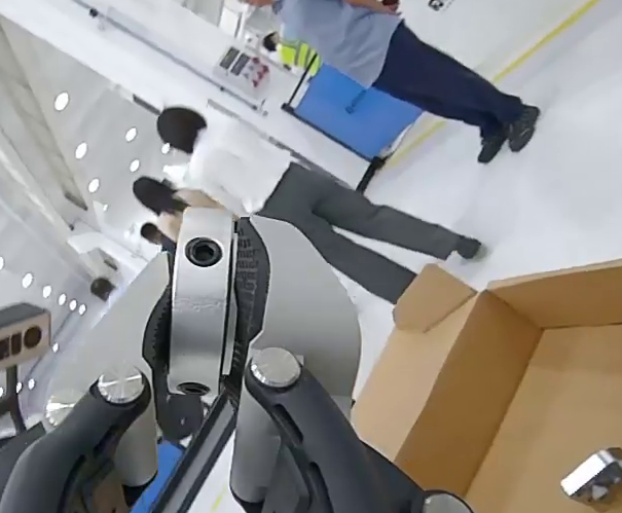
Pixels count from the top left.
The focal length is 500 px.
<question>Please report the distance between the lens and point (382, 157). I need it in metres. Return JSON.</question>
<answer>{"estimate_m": 4.95}</answer>
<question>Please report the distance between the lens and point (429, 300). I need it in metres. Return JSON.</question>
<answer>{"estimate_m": 0.59}</answer>
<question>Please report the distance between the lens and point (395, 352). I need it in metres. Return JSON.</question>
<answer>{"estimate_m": 0.70}</answer>
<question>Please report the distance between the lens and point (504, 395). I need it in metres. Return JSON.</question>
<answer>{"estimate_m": 0.47}</answer>
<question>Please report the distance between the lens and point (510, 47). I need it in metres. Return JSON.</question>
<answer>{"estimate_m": 3.60}</answer>
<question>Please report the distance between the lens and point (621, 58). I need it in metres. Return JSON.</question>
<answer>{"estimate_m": 2.23}</answer>
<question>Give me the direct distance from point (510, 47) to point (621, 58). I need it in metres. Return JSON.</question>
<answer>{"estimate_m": 1.49}</answer>
